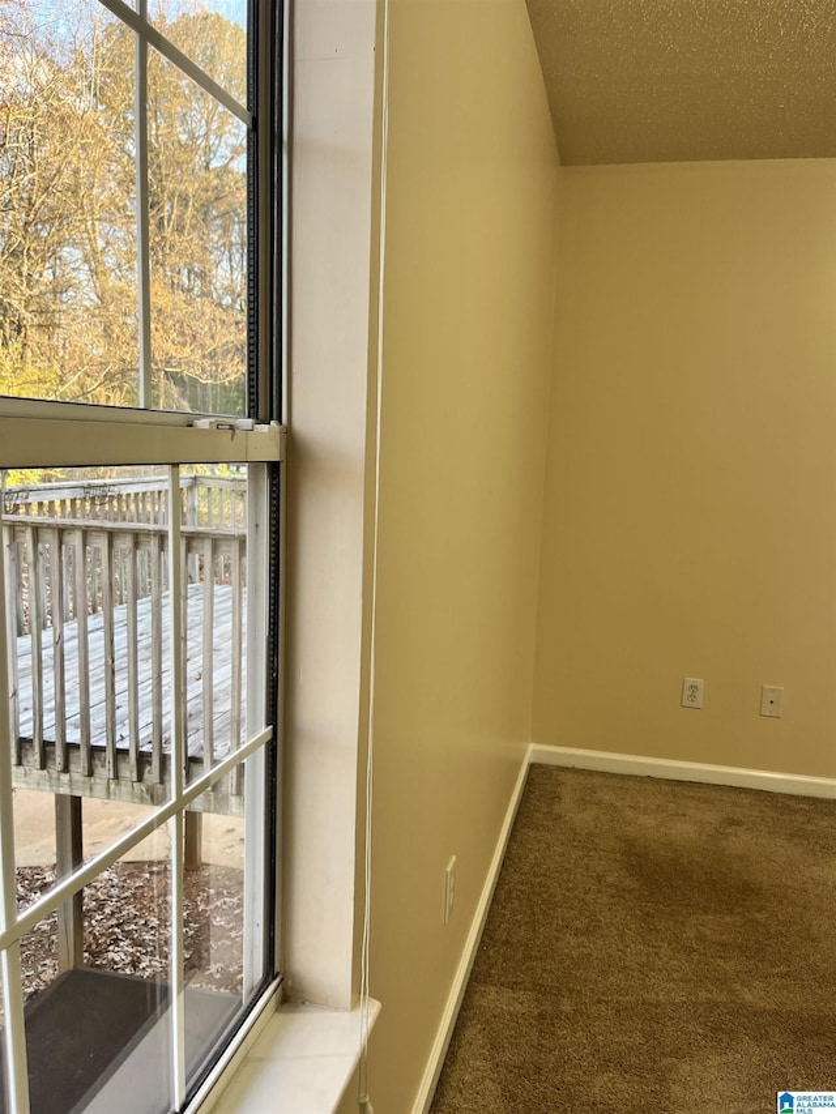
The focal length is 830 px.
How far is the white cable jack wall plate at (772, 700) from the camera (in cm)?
306.2
